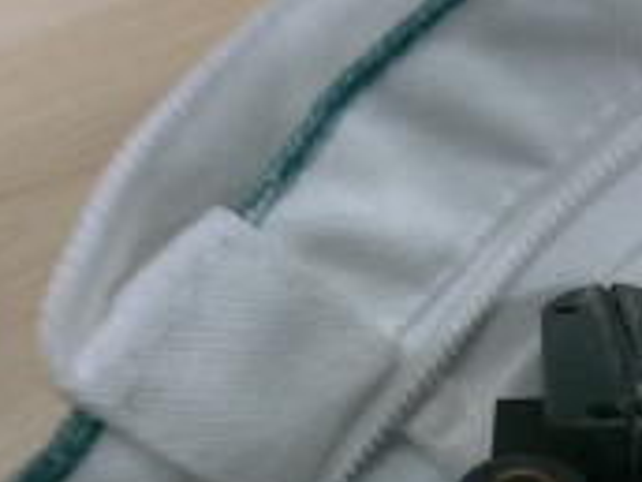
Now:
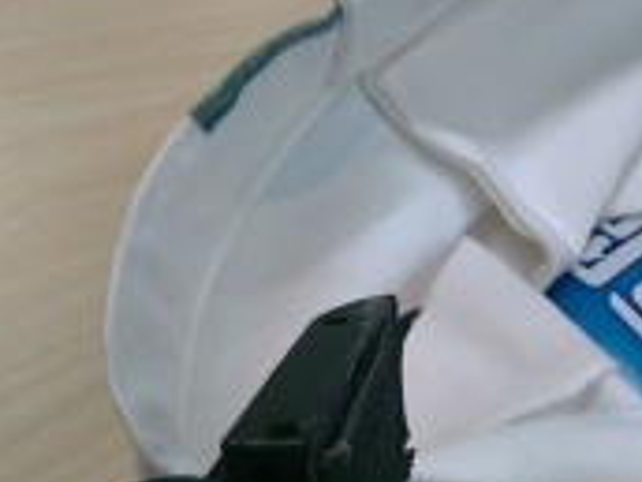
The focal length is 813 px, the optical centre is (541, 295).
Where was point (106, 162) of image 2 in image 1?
[44, 142]
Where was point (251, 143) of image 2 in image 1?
moved
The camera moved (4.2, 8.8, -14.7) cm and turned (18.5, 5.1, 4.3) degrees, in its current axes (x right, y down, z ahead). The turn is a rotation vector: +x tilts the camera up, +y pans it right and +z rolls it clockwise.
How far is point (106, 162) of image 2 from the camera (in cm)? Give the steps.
Same point in image 1: (44, 142)
Lens distortion: small
Corrected for the turn = (44, 142) rotated by (-18.5, -5.1, -4.3) degrees = (-62, 449)
Disparity in y = 449 - 162 = 287 px
Pixels from centre = 449 - 295 = 154 px
Depth = (focal length * move down - pixels from centre * move ahead) / disparity = (813 * 8.8 - 154 * (-14.7)) / 287 = (7154.4 - (-2263.8)) / 287 = 9418.2 / 287 = 32.8 cm
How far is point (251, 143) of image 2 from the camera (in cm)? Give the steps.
Same point in image 1: it moved, so can't triangulate
Depth by eye ≈ 16.9 cm
